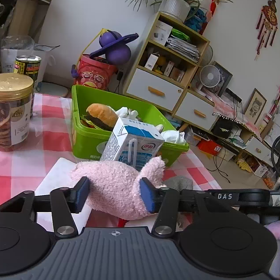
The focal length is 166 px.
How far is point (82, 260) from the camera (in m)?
0.04
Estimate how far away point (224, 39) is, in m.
1.00
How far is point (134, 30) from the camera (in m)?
1.02
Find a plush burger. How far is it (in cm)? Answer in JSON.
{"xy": [101, 114], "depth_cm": 28.6}
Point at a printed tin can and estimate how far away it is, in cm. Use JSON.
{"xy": [27, 67], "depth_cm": 24.7}
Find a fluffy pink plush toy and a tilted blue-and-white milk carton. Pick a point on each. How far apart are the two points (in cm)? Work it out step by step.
Fluffy pink plush toy: at (116, 184), depth ≈ 12.7 cm
Tilted blue-and-white milk carton: at (133, 146), depth ≈ 21.9 cm
Offset in the image plane ≈ 3.6 cm
Depth offset = 21.9 - 12.7 = 9.2 cm
Distance = sqrt(offset in the image plane^2 + depth offset^2) = sqrt(3.6^2 + 9.2^2) = 9.9 cm
